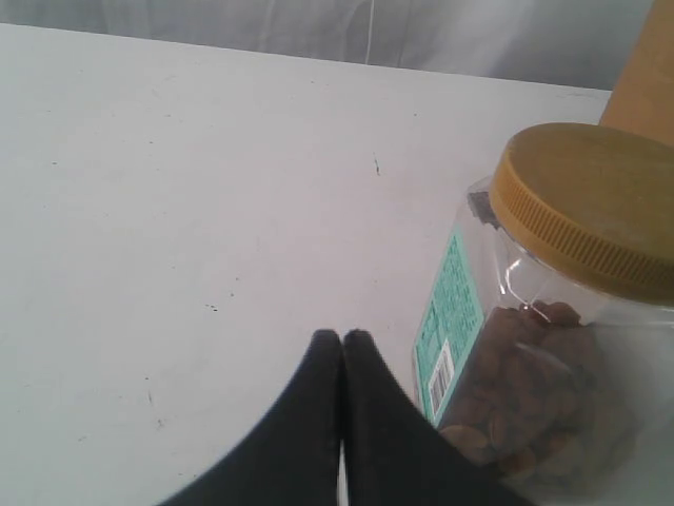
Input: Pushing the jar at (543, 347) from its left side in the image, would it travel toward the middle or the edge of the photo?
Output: The edge.
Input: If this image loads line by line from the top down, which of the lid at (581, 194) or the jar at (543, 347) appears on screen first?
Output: The lid.
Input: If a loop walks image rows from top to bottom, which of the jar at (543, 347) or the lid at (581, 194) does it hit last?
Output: The jar.
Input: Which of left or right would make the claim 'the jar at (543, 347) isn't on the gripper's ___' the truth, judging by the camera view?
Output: Left.
